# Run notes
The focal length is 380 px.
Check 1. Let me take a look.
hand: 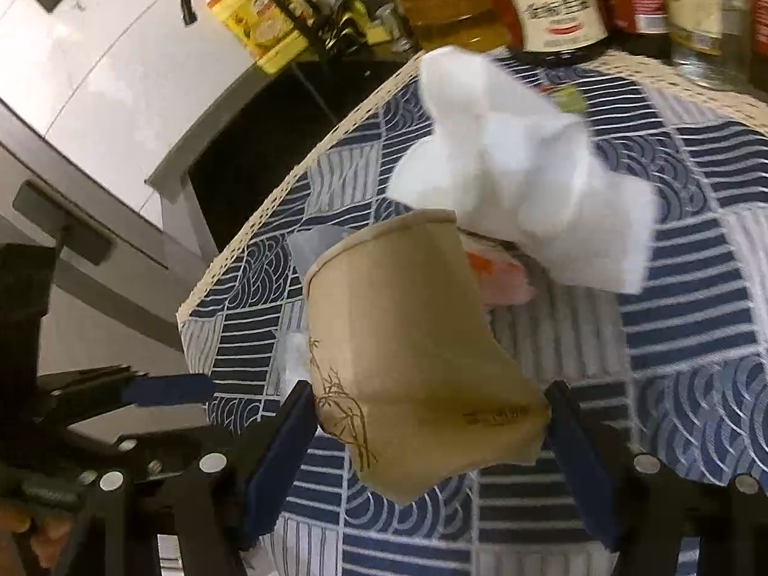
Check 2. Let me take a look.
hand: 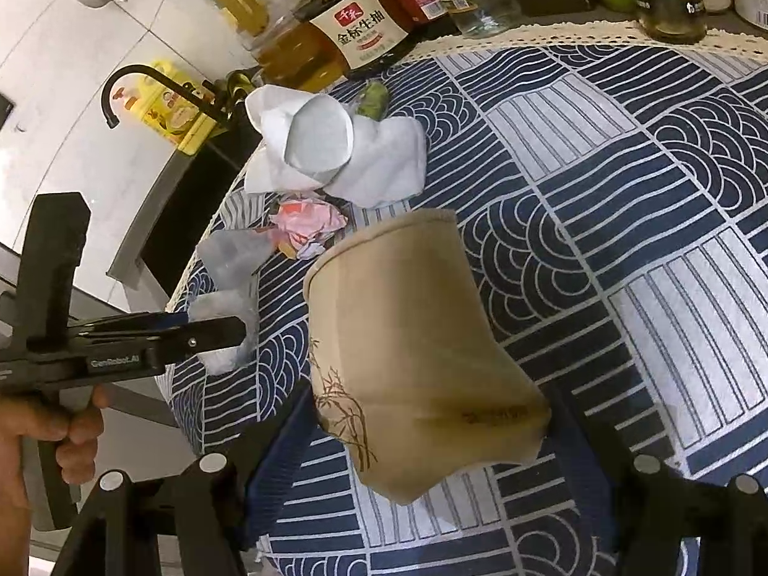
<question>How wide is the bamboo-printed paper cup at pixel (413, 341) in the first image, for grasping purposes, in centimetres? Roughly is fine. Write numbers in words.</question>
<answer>Six centimetres.</answer>
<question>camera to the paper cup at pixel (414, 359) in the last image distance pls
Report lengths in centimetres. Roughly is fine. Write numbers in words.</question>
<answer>Ten centimetres.</answer>
